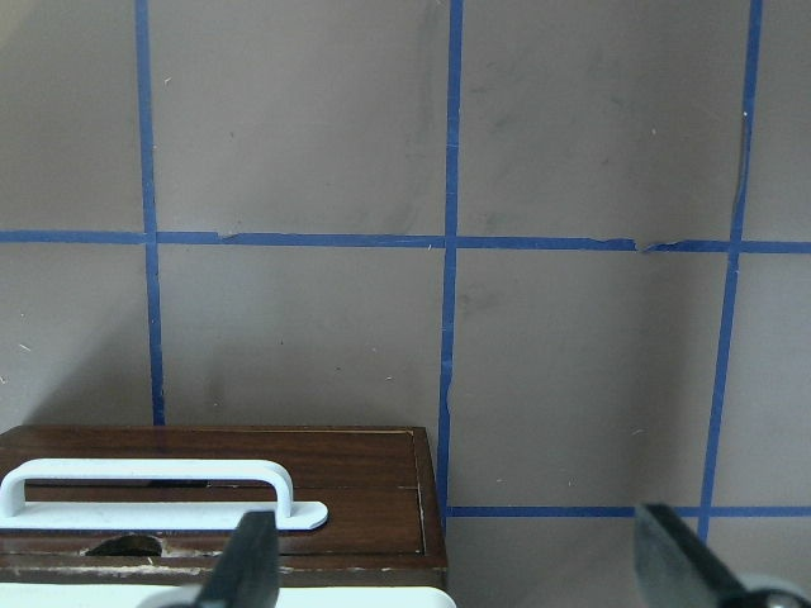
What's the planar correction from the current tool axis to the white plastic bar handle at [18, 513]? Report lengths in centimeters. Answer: The alignment correction needed for the white plastic bar handle at [18, 513] in the end effector's frame is 24.3 centimeters left and 8.3 centimeters down.
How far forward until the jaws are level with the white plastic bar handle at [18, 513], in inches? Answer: The white plastic bar handle at [18, 513] is 6.8 inches ahead.
